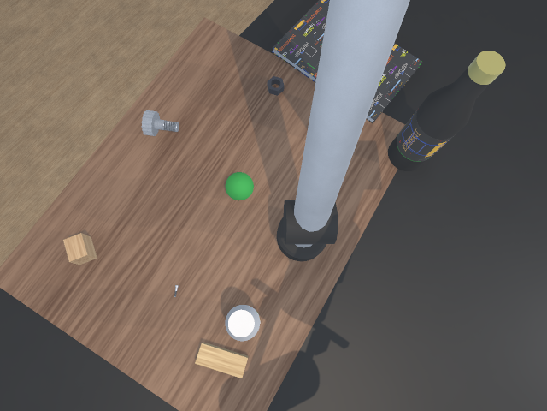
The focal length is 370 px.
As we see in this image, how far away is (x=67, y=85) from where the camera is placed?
5.334ft

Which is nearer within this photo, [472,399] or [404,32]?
[472,399]

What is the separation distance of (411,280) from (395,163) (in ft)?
0.600

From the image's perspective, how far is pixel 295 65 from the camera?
0.636 m

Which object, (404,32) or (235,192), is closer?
(235,192)

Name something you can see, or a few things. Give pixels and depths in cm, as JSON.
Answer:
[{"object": "bottle", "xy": [444, 113], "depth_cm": 44.6}, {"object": "bolt", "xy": [155, 124], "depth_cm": 57.4}, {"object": "ball", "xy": [239, 186], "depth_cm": 53.4}, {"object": "block", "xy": [221, 360], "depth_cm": 48.8}]

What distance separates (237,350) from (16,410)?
29.6 cm

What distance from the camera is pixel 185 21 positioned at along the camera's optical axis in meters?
1.740

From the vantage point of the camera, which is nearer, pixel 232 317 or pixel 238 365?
pixel 232 317

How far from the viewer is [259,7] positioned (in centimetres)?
177.8

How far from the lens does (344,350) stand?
0.518m

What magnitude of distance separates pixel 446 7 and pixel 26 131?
1620 millimetres

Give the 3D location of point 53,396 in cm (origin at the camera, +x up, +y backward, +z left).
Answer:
(-25.4, -48.9, 29.2)

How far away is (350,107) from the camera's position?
0.831 feet

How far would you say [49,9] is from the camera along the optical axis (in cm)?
173.2

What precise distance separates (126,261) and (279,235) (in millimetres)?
229

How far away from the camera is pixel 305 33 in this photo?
0.647 meters

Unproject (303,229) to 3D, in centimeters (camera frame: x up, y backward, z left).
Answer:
(-2.8, -43.6, -3.6)
